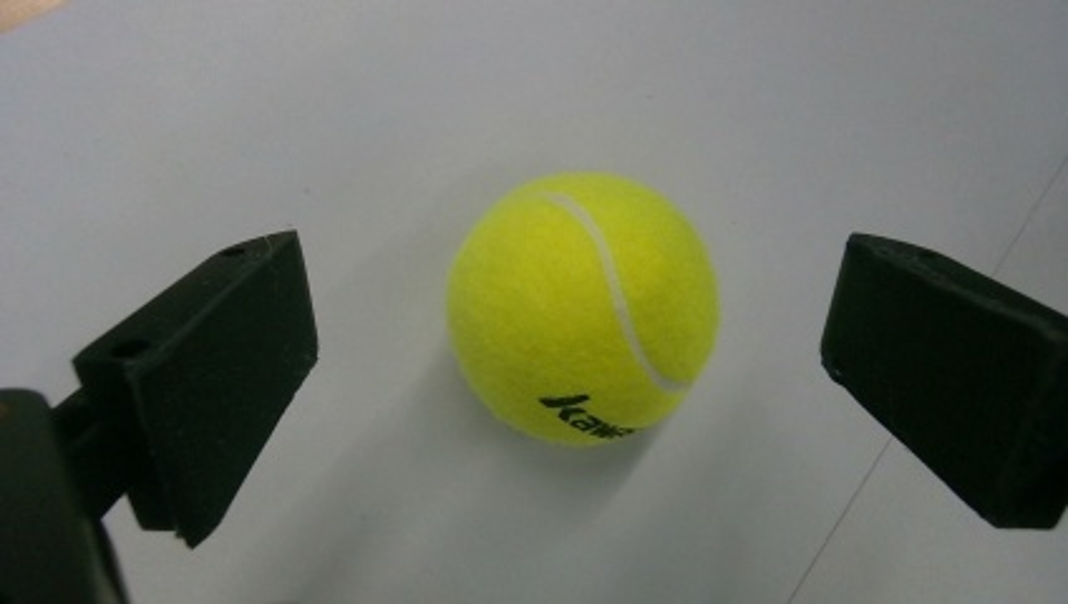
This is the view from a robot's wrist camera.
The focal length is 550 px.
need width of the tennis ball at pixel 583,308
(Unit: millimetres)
About 59 millimetres.
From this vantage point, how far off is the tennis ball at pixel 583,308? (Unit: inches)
4.2 inches from the camera.
